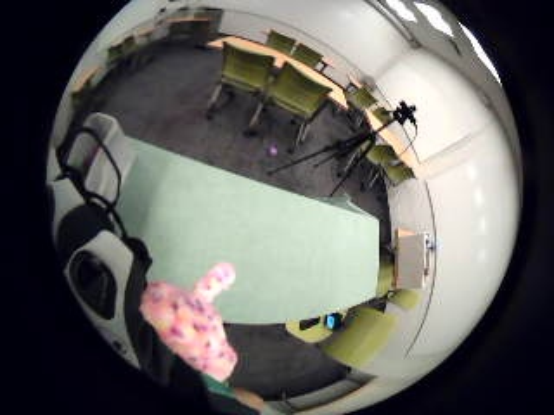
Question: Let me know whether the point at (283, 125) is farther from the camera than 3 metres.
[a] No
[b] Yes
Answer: a

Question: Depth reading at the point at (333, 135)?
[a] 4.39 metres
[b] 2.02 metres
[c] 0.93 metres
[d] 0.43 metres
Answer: b

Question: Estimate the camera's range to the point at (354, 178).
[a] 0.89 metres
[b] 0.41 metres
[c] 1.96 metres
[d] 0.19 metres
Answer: c

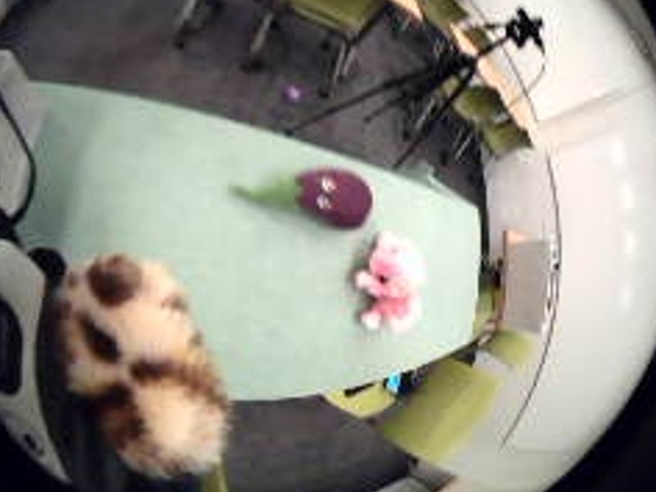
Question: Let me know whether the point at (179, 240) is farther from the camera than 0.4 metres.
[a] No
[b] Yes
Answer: a

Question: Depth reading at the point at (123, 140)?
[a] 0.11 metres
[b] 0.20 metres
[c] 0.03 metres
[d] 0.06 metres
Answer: b

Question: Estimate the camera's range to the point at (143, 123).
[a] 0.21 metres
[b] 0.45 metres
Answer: a

